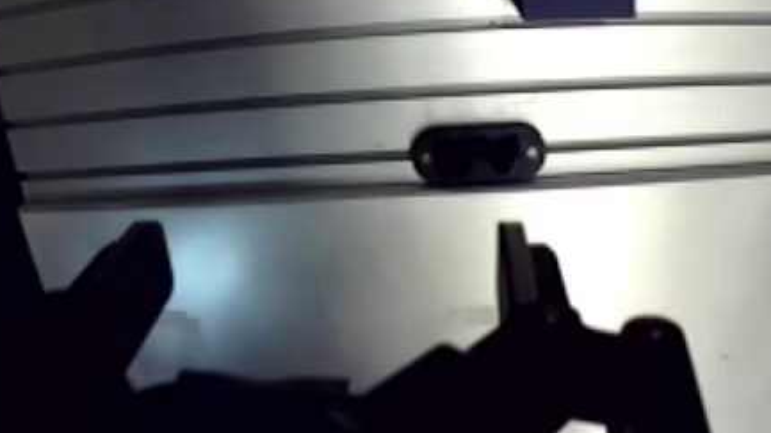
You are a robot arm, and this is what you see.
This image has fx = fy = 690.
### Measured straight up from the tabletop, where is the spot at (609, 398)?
Its height is 15.9 inches.

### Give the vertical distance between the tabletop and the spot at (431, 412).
It's 16.7 inches up.

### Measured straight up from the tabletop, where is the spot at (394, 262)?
Its height is 0.0 inches.

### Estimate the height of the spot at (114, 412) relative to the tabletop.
It's 16.8 inches up.

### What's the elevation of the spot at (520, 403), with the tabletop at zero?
It's 16.2 inches up.

